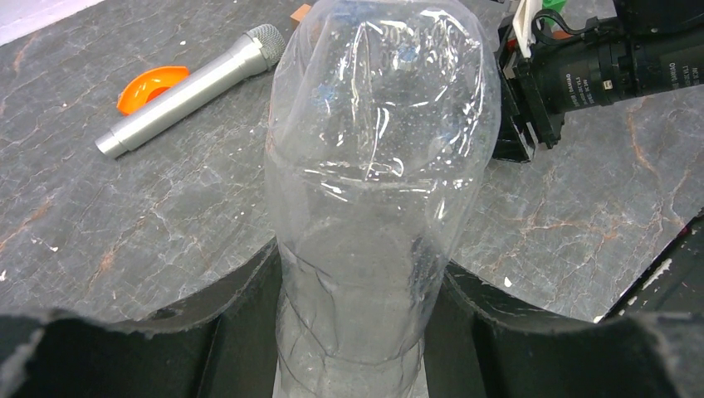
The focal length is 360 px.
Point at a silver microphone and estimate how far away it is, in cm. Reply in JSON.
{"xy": [255, 53], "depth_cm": 40.5}
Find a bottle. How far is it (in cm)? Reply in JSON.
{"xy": [384, 116], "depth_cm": 10.2}
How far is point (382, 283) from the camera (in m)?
0.110
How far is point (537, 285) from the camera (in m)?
0.327
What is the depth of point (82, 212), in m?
0.364
